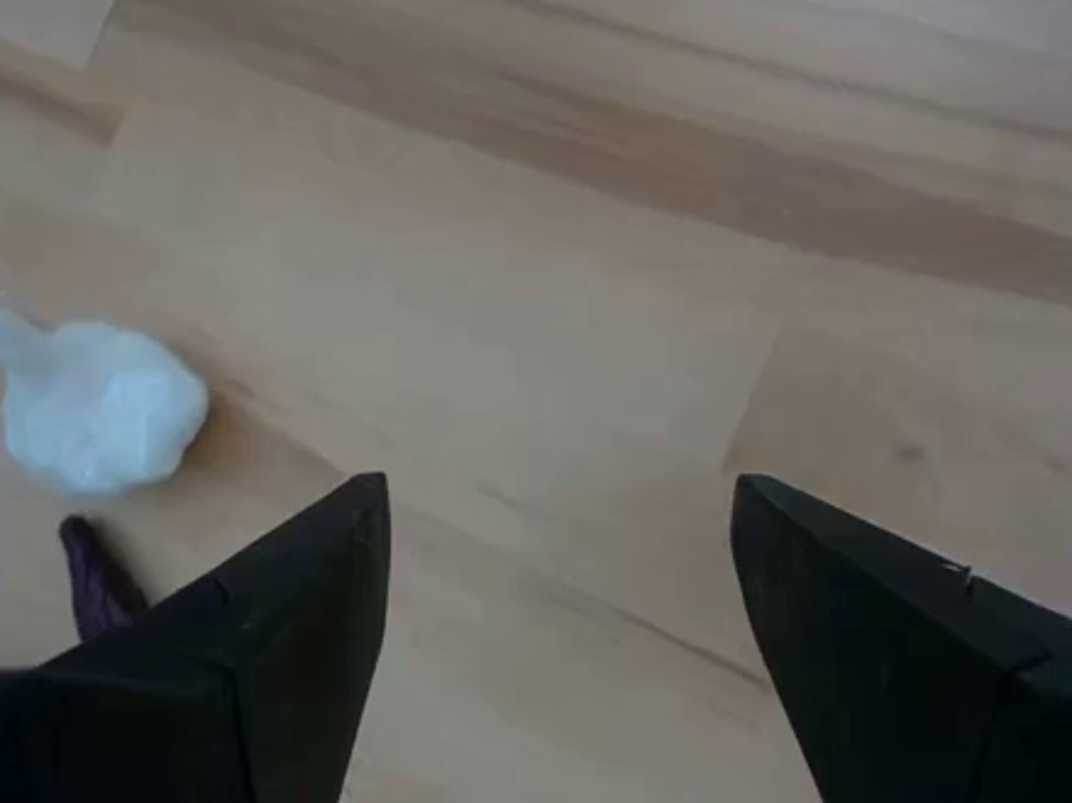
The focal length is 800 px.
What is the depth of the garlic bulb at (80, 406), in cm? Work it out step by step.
Physical size ≈ 5.3 cm
Endpoints: (67, 491), (95, 320)
Apparent size = √((95 − 67)² + (491 − 320)²) = 173 px
Depth = focal length × physical size ÷ apparent size = 800 × 5.3 ÷ 173 = 24.5 cm
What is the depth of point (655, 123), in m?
0.239
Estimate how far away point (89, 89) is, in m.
0.298
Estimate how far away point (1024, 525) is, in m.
0.201
